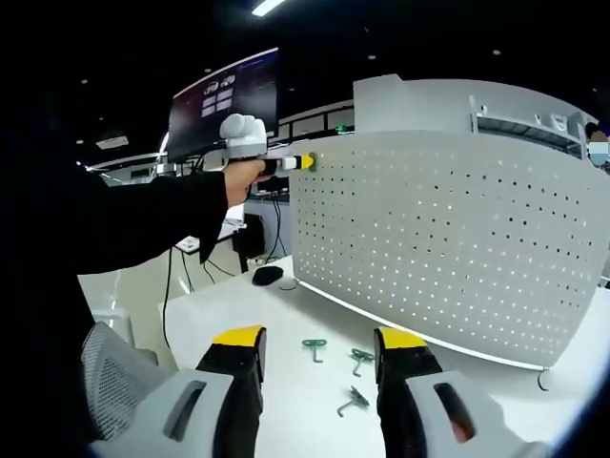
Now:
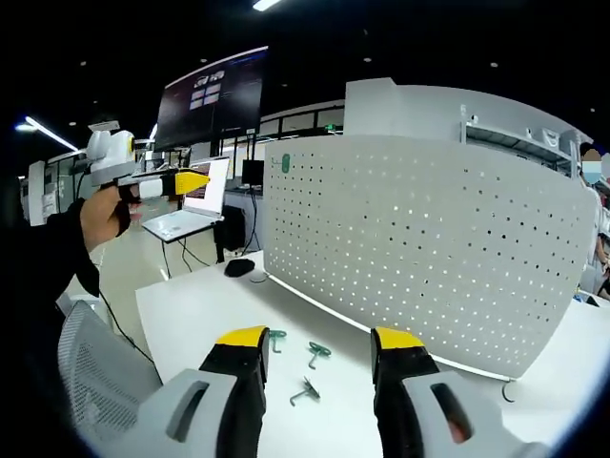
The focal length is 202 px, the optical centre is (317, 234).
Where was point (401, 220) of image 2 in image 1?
[426, 214]
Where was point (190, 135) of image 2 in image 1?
[203, 144]
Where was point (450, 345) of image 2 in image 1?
[478, 337]
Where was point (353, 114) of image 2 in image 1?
[363, 113]
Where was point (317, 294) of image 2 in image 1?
[345, 294]
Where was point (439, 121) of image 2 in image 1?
[449, 114]
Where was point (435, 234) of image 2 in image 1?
[459, 225]
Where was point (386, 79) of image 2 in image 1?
[392, 76]
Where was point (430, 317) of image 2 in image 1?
[458, 309]
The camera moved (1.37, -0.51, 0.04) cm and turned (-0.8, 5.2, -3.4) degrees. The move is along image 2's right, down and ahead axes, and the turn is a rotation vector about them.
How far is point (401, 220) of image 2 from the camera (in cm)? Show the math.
Match in image 1: (426, 214)
Lens distortion: too large to triangulate
Depth by eye ≈ 29.6 cm
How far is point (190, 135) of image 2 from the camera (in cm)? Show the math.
Match in image 1: (203, 144)
Lens distortion: too large to triangulate
Depth by eye ≈ 60.5 cm
